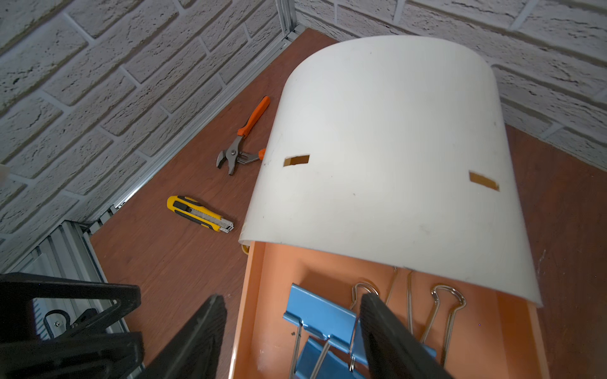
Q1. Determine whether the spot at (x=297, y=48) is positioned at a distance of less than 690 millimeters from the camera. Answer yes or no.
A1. Yes

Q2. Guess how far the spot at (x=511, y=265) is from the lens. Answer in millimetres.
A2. 114 millimeters

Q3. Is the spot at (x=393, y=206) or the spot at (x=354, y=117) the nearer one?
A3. The spot at (x=393, y=206)

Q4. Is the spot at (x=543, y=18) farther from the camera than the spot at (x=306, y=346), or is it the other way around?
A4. The spot at (x=543, y=18)

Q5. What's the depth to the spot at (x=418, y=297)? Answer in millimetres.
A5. 163 millimeters

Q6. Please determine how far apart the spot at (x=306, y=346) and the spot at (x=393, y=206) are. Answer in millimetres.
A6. 117 millimeters

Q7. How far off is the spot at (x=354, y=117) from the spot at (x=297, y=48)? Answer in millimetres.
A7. 477 millimeters

